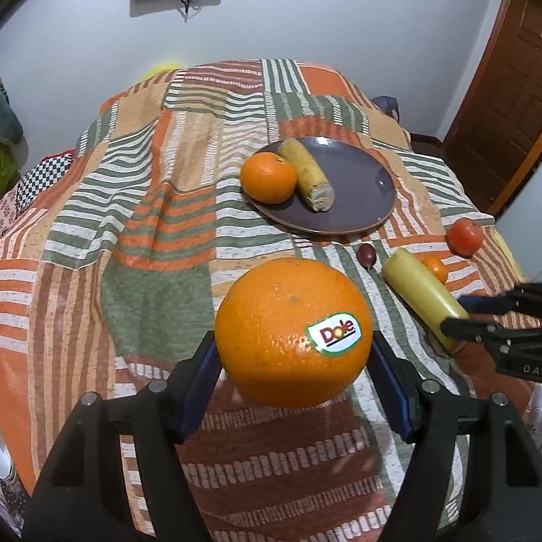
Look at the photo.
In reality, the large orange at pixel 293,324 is 0.061 m wide.
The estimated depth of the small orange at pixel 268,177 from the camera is 0.248 m.
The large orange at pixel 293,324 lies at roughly 0.085 m from the camera.
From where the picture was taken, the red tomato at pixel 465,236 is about 0.268 m away.
